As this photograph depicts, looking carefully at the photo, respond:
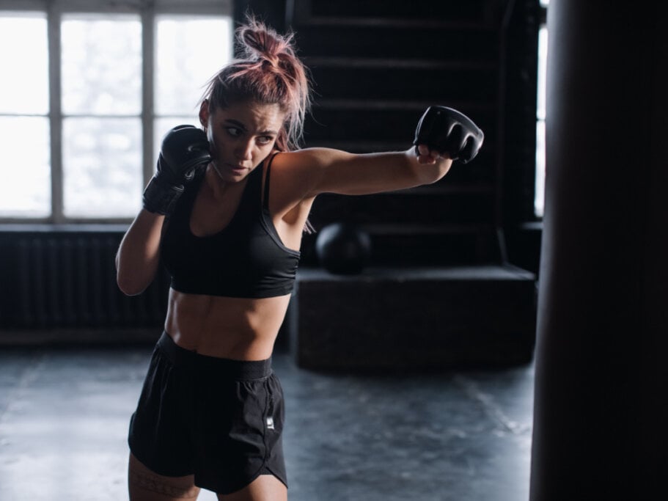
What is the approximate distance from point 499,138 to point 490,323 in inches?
60.0

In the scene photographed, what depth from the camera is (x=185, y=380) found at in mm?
1705

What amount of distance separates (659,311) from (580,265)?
19 cm

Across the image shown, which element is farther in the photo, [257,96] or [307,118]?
[307,118]

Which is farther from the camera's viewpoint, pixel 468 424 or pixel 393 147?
pixel 393 147

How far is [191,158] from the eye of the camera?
1635 mm

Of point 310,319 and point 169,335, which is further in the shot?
point 310,319

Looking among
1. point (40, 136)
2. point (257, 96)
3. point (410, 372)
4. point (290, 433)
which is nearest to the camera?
point (257, 96)

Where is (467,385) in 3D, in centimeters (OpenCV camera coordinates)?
(78, 79, 447)

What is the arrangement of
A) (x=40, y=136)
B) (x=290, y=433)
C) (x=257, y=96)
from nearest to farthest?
(x=257, y=96) < (x=290, y=433) < (x=40, y=136)

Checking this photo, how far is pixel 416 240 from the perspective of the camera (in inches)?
226

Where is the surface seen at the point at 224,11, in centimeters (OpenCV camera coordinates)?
(-81, -176, 565)

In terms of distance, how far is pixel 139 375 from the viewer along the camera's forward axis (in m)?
4.70

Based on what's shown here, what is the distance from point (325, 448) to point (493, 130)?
3.14 meters

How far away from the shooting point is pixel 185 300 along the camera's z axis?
173 centimetres

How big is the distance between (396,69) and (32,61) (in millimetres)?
2650

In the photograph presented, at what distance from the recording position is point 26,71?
5595 mm

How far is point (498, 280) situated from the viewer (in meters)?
4.84

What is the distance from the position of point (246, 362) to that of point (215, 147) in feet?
1.59

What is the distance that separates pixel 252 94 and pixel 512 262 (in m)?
4.47

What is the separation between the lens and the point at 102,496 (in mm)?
2950

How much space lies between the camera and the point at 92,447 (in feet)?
11.5

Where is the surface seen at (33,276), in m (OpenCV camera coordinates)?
(-2.15, 0.18, 5.50)
